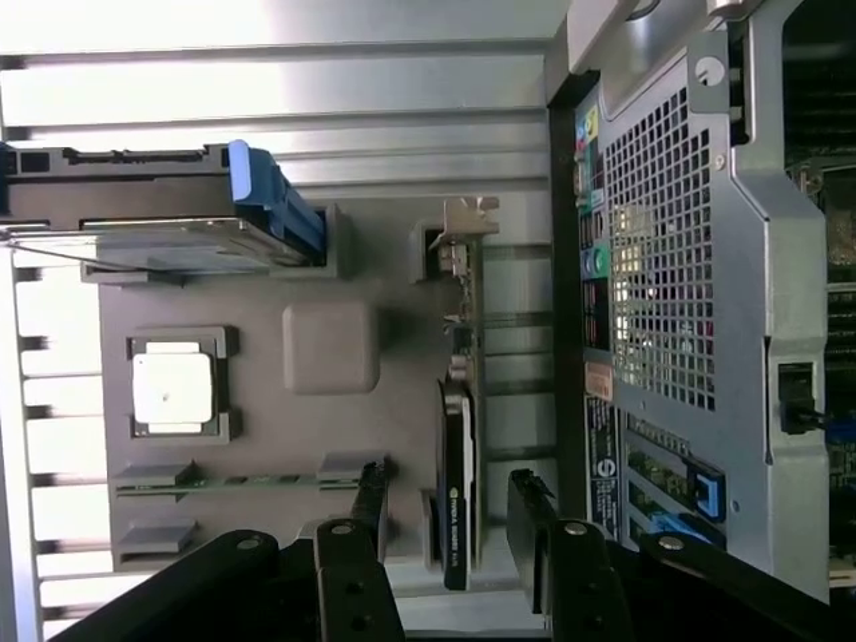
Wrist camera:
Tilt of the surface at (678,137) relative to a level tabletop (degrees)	90
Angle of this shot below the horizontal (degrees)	88
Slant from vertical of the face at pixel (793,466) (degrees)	88
